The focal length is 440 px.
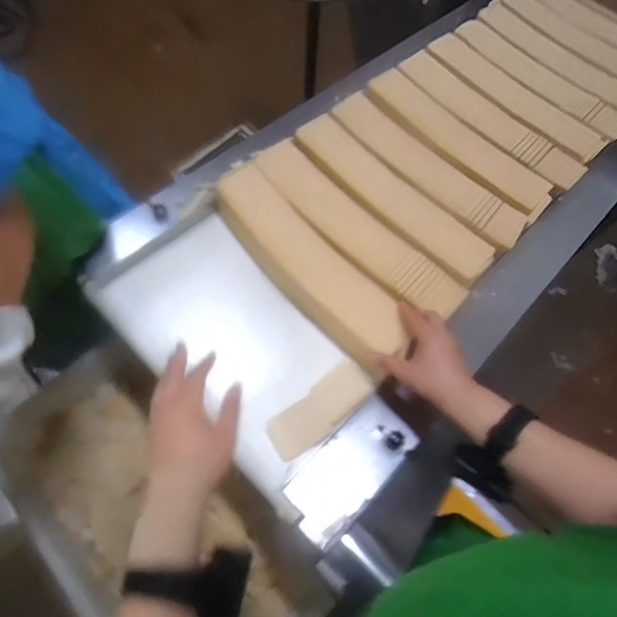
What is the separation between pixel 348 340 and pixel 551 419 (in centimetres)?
147.3

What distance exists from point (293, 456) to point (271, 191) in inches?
14.84

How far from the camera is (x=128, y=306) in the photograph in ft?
2.072

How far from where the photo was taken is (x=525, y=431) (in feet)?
1.483

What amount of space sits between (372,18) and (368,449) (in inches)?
77.06

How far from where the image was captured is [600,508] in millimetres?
406

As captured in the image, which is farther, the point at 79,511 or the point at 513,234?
the point at 79,511

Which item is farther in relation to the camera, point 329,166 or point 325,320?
point 329,166

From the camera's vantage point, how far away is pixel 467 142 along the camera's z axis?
28.89 inches

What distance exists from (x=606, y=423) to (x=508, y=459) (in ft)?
4.900

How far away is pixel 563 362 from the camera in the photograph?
165.8 cm

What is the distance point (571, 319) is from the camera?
5.405 ft

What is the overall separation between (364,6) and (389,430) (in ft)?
6.371

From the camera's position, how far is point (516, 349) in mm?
1715

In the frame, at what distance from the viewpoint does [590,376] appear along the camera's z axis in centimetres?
161.7

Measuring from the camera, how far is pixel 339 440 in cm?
56.4

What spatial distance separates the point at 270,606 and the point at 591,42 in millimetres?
1272

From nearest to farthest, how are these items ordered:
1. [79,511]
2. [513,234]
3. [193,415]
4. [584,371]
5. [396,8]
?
[193,415], [513,234], [79,511], [584,371], [396,8]

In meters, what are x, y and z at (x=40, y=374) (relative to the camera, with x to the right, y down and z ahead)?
(-0.535, 0.133, 0.889)

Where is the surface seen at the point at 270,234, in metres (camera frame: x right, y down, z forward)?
(-0.054, -0.105, 0.627)

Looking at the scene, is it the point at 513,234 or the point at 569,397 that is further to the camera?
the point at 569,397

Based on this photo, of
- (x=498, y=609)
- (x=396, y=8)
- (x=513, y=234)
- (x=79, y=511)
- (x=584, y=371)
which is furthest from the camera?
(x=396, y=8)

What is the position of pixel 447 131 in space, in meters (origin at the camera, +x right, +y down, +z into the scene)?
(0.233, -0.297, 0.746)
